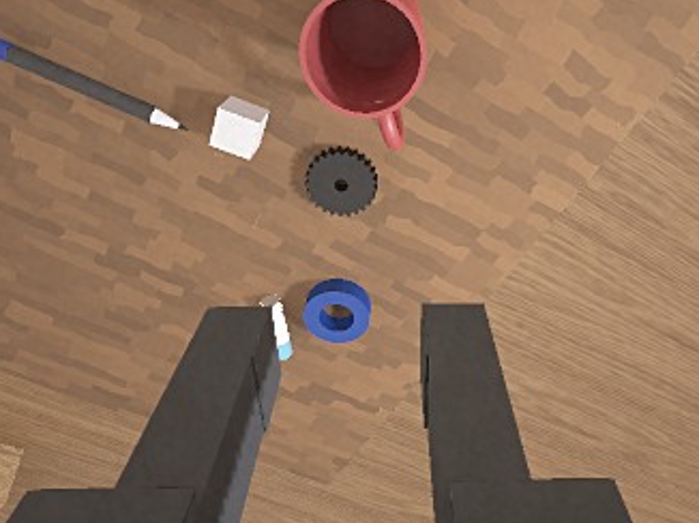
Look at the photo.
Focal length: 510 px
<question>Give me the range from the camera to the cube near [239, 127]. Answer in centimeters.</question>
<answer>That's 36.5cm.</answer>
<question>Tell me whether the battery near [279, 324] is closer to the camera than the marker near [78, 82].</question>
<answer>No</answer>
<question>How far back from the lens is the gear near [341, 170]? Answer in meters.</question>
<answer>Maybe 0.395m.</answer>
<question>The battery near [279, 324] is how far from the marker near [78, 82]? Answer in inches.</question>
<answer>Estimated: 9.9in.</answer>
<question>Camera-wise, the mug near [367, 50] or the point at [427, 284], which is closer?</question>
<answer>Closer: the mug near [367, 50]</answer>
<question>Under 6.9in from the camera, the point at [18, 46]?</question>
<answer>No</answer>
